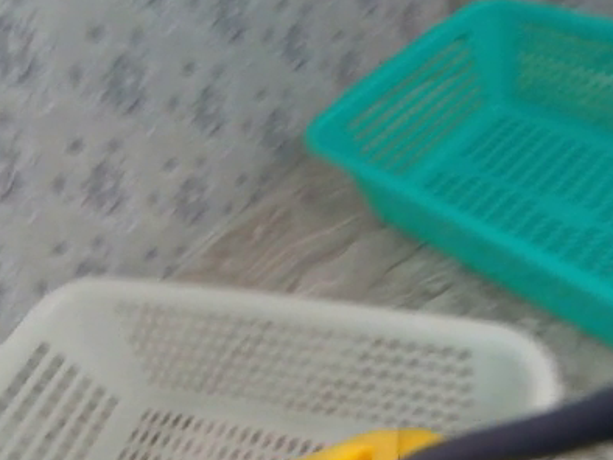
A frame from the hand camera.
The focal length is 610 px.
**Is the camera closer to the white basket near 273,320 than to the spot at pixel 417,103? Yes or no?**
yes

